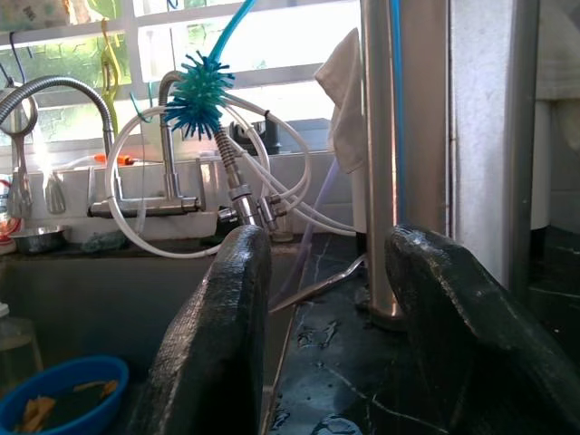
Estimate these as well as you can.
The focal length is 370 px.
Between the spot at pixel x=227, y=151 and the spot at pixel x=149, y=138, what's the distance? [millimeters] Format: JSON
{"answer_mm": 253}
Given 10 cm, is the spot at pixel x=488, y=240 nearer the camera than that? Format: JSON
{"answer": false}
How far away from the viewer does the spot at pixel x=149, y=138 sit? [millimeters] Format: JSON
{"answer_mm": 583}
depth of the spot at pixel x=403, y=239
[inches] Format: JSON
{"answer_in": 3.5}
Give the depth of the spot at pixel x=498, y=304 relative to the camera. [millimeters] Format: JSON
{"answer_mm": 60}
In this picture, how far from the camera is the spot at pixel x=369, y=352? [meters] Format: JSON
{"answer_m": 0.241}
